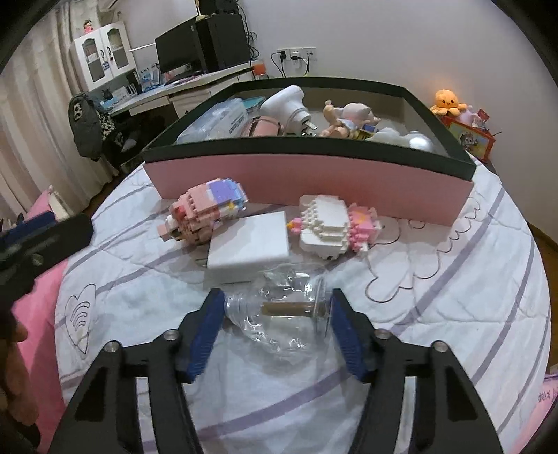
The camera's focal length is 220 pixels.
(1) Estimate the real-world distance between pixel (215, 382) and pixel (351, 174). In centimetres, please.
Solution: 15.0 centimetres
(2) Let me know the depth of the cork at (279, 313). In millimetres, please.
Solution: 107 millimetres
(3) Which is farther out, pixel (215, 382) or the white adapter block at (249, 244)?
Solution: the white adapter block at (249, 244)
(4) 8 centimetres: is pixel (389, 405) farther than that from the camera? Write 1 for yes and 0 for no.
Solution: 0
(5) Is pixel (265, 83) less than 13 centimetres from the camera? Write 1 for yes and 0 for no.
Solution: 0
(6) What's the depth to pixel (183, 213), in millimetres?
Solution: 122 millimetres
